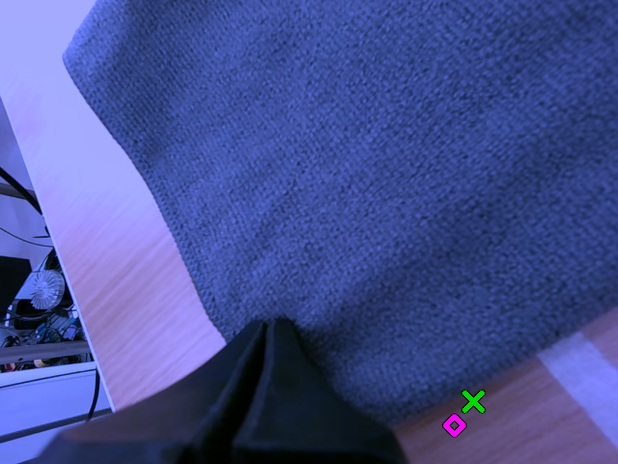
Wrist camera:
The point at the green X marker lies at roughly 10.0 cm from the camera.
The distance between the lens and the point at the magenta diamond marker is 10.1 cm.
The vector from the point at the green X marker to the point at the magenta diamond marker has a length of 0.9 cm.
